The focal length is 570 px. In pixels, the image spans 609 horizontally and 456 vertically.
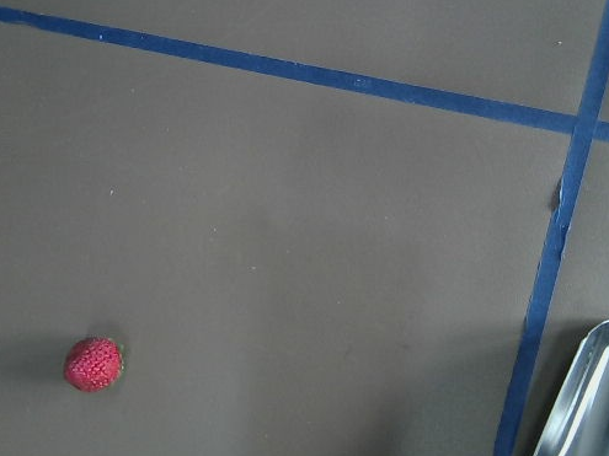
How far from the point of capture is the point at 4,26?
363 millimetres

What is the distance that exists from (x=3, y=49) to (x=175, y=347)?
221mm

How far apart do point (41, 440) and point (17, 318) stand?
0.256 ft

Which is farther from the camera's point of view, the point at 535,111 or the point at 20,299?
the point at 20,299

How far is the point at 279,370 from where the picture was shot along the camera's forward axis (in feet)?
1.092

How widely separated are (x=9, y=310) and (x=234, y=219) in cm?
16.2

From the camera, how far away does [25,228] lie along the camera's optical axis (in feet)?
1.194

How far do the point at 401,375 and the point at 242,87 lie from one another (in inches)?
7.40

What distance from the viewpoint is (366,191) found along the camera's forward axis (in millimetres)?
319

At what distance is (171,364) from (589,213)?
0.251 metres

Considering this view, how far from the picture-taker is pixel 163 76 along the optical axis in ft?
1.122

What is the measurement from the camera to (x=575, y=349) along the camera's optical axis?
300 millimetres

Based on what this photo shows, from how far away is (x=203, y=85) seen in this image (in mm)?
337

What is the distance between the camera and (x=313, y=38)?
0.323m

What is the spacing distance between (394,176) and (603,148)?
10.9 cm

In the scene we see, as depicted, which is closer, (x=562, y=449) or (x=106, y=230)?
(x=562, y=449)

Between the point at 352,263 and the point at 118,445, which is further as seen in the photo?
the point at 118,445

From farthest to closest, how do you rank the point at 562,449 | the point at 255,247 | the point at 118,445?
the point at 118,445 > the point at 255,247 > the point at 562,449

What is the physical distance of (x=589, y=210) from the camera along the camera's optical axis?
29.6 cm

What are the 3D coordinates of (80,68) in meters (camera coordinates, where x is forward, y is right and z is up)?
(0.353, -0.140, 0.100)

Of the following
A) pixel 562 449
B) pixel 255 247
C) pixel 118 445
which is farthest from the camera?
pixel 118 445

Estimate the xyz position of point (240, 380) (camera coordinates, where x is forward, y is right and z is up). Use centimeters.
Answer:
(33.8, -3.7, -8.9)

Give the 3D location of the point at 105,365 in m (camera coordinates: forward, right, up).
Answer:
(0.333, -0.115, -0.079)
